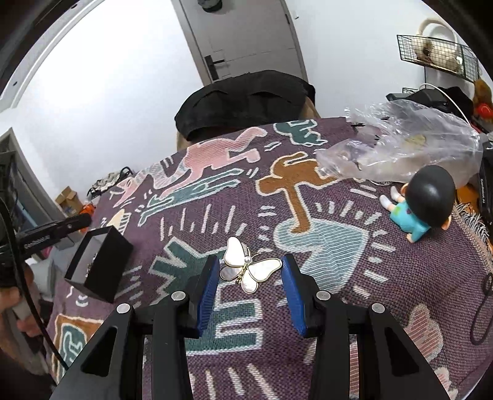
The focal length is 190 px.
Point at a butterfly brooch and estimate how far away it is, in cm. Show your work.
Location: (240, 267)
Edges: (224, 256), (267, 278)
Size in the image = √((267 − 224)² + (278 − 256)²) = 48 px
True size ≈ 3.4 cm
Depth = focal length × true size ÷ size in the image = 190 × 3.4 ÷ 48 = 13.5 cm
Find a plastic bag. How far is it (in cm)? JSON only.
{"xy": [403, 136], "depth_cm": 20.2}
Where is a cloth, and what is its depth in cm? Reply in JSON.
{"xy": [254, 185], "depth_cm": 31.5}
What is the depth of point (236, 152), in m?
0.43
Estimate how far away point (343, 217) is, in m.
0.22
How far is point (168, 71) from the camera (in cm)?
116.8
